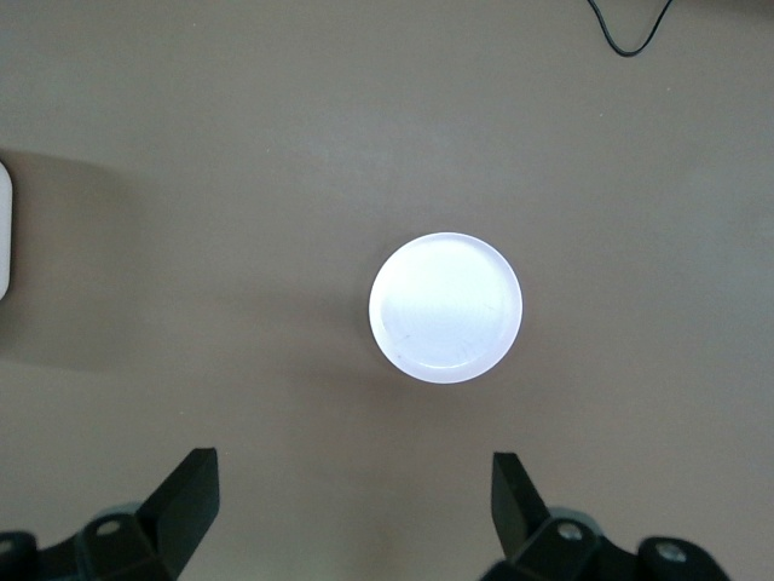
Operator: Must the jaws be moved left so they line up with the empty pink plate located at (x=446, y=309)? Answer yes or no.
Robot: no
Operator: What's the distance to the empty pink plate located at (x=446, y=309) from the camera position? Reply in plain English.
Robot: 578 mm or so.
